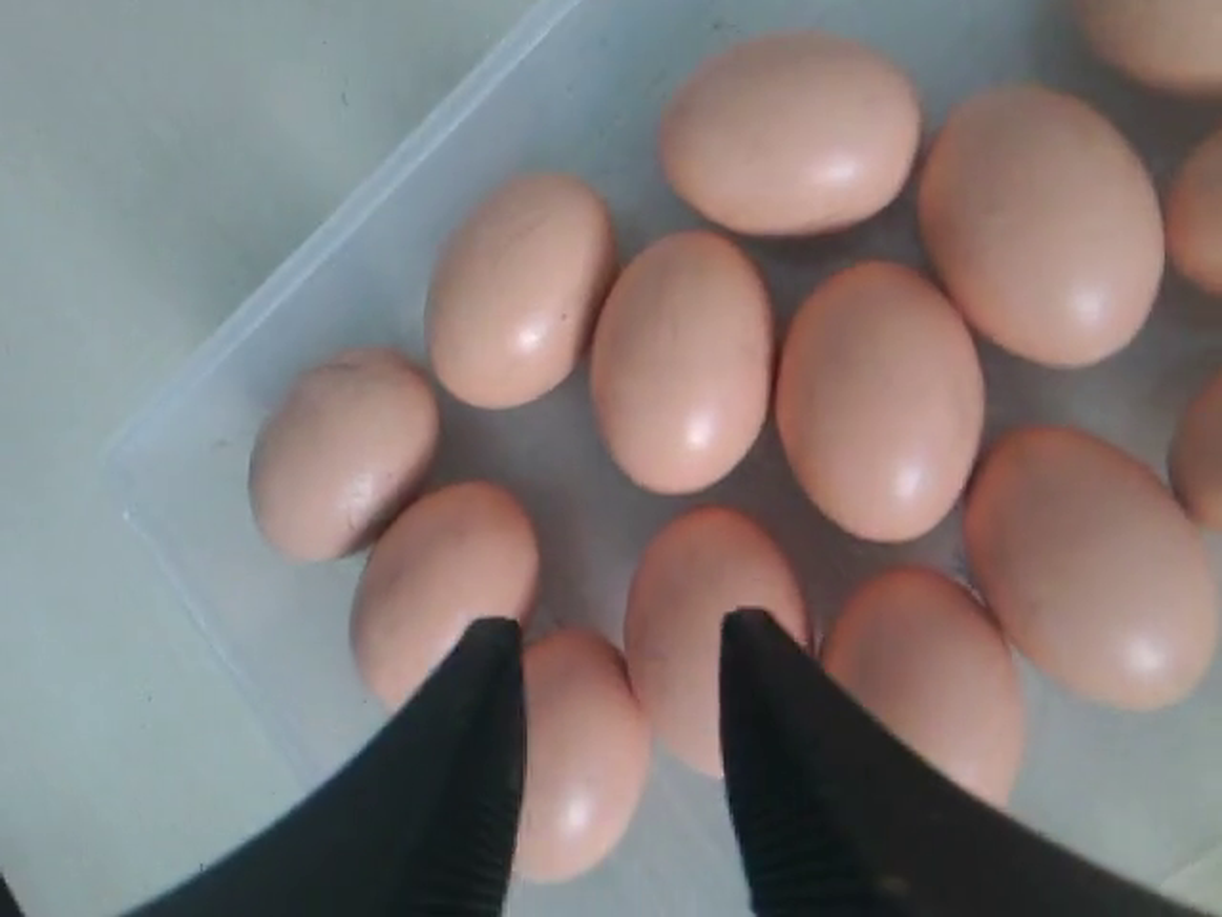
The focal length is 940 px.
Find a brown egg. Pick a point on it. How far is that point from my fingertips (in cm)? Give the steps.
Where the fingertips would meet: pixel (620, 684), depth ~ 12.0 cm
Brown egg: pixel (881, 390), depth ~ 18.6 cm
Forward = object depth - fingertip depth = 18.6 - 12.0 = 6.6 cm
Right of the fingertips ~ 5.2 cm
Down from the fingertips ~ -3.9 cm
Distance = sqrt(forward**2 + right**2 + down**2) = sqrt(6.6**2 + 5.2**2 + (-3.9)**2) = 9.3 cm
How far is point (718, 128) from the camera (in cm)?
19.9
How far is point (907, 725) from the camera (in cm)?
18.1
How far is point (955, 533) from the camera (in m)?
0.228
